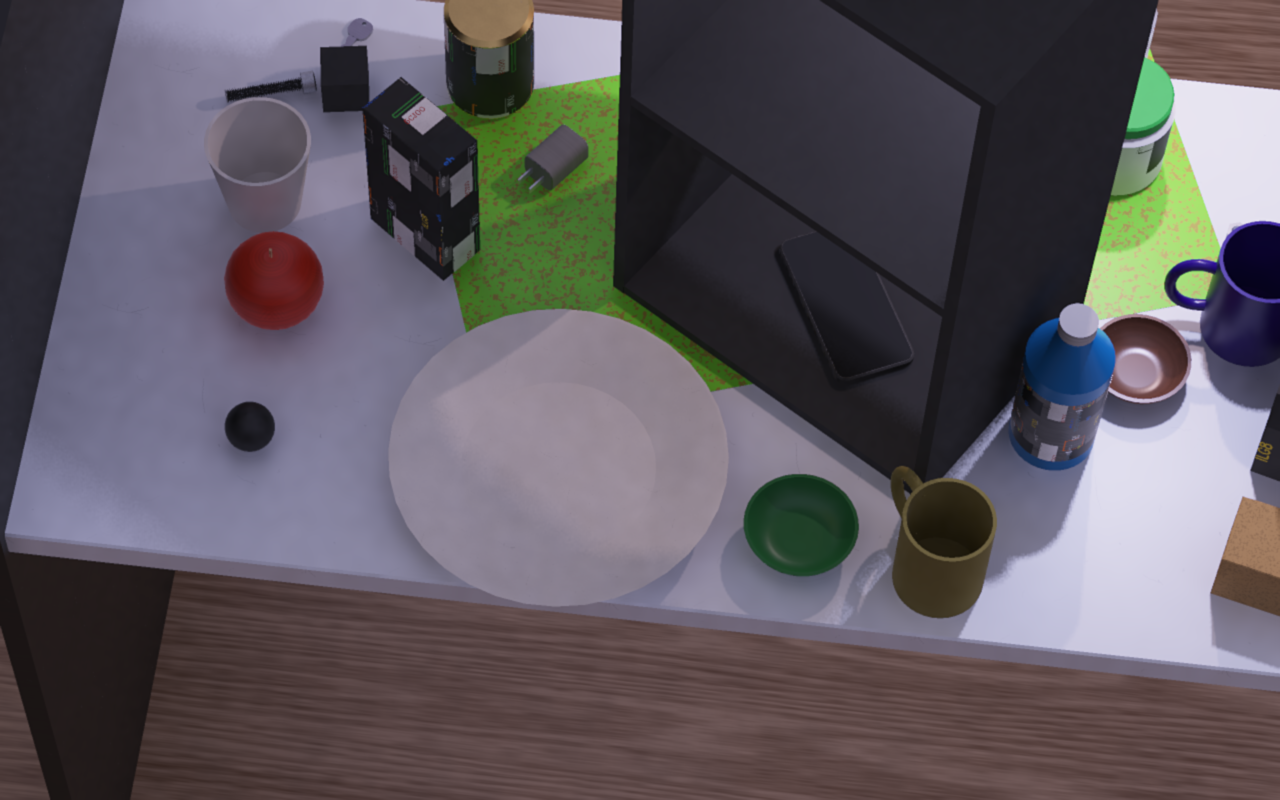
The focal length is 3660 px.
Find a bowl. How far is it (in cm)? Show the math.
Position in the image: (1147, 358)
Opposite edges: (1142, 314), (1153, 402)
Span in the image = √((1153 − 1142)² + (402 − 314)²) = 89 px
Actual span ≈ 7.4 cm
Distance from the camera = focal length × actual span ÷ span in the image = 3660 × 7.4 ÷ 89 = 304.3 cm
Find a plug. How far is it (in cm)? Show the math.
Position in the image: (555, 158)
Opposite edges: (533, 177), (579, 136)
Span in the image = √((579 − 533)² + (177 − 136)²) = 62 px
Actual span ≈ 5.1 cm
Distance from the camera = focal length × actual span ÷ span in the image = 3660 × 5.1 ÷ 62 = 301.1 cm
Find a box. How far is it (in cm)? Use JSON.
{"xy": [422, 178], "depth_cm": 287.4}
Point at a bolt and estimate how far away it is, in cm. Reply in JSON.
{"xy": [275, 87], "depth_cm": 305.8}
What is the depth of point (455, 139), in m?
2.86
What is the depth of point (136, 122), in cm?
305.4
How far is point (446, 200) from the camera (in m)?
2.89
